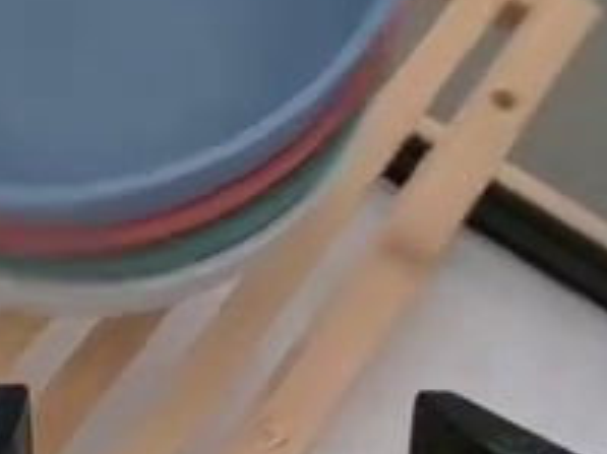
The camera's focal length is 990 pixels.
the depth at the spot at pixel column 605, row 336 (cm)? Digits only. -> 51.2
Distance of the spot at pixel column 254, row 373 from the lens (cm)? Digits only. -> 31.2
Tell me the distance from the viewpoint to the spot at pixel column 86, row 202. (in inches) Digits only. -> 7.1
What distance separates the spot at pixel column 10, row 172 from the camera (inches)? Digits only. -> 9.4
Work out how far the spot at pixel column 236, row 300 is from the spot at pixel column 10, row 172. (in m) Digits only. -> 0.089
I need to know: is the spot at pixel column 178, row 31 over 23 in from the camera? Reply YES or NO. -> NO
